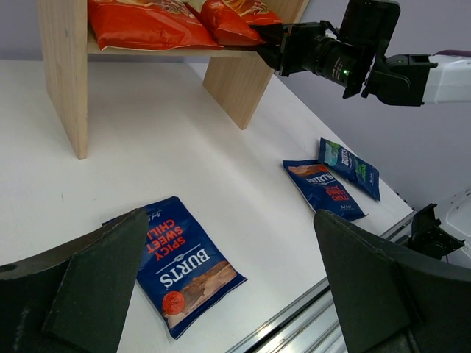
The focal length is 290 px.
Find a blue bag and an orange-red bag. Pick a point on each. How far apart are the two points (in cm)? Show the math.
Blue bag: at (185, 276), depth ≈ 40.7 cm
Orange-red bag: at (146, 25), depth ≈ 38.3 cm
Gap across the image ≈ 34.9 cm
Depth gap = 40.7 - 38.3 = 2.4 cm
Distance = √(gap across the image² + depth gap²) = √(34.9² + 2.4²) = 35.0 cm
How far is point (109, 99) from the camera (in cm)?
63.0
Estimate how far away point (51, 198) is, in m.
0.436
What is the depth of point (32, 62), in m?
0.620
